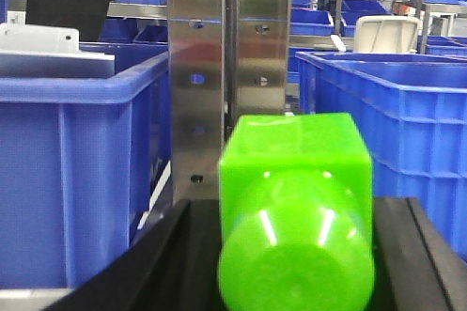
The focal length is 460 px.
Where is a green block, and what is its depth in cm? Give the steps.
Position in the image: (293, 164)
Edge pixels: (221, 227), (372, 227)
Size in the image = 372 - 221 = 151 px
Actual size ~ 2.9 cm
Depth = focal length * actual size / size in the image = 460 * 2.9 / 151 = 8.8 cm
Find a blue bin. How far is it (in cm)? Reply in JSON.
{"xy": [452, 145], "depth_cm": 41.7}
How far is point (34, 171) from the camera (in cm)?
33.4
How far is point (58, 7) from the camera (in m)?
2.328
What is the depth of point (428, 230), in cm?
9.6
